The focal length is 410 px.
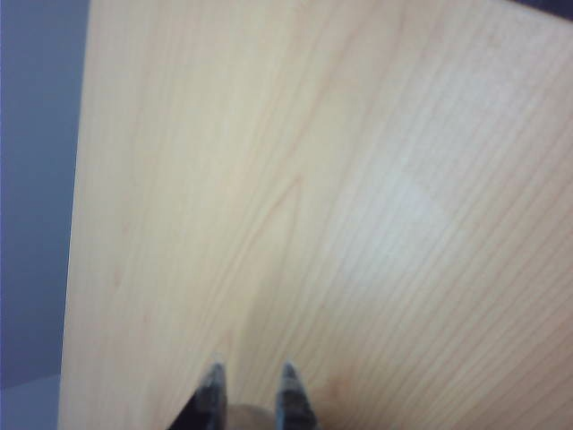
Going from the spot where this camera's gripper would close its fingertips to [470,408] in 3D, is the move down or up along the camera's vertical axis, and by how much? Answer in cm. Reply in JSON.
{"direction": "down", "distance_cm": 2.5}

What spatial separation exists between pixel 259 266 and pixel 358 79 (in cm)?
10.8

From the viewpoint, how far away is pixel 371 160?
153 mm

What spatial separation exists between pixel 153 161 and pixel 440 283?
247mm

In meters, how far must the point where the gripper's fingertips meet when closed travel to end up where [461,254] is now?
0.074

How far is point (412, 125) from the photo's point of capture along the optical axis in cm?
13.9

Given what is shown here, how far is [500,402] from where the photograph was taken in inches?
4.79

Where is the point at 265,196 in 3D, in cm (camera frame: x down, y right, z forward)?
(-0.9, -1.3, 20.7)

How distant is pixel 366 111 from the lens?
0.153 metres

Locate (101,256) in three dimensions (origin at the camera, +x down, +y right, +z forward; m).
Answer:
(0.047, -0.209, 0.449)

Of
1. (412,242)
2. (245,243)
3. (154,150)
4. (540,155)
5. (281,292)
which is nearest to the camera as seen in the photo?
(540,155)

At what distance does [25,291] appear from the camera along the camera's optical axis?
2.071 ft

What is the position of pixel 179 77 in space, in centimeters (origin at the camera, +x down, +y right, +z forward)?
(-9.0, -7.4, 27.1)

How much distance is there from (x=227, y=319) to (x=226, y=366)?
3.1 cm

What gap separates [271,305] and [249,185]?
6.4 centimetres

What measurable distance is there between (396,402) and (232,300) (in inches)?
4.56

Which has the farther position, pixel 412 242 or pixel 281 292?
pixel 281 292

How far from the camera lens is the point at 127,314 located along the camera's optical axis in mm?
393

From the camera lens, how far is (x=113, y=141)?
38.8 centimetres

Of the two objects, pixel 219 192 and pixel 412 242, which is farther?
pixel 219 192

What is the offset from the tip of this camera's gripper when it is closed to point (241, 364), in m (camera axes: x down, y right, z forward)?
(0.050, -0.020, 0.140)

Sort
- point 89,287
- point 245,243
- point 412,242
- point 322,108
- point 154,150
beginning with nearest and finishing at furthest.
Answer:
point 412,242 < point 322,108 < point 245,243 < point 154,150 < point 89,287

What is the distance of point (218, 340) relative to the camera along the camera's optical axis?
256mm

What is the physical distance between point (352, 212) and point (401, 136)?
0.036 meters

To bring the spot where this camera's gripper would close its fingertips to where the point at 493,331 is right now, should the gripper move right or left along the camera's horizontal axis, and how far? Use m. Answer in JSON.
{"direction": "right", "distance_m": 0.069}

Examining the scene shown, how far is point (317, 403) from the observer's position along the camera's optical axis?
187 millimetres

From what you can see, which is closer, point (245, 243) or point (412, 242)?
point (412, 242)
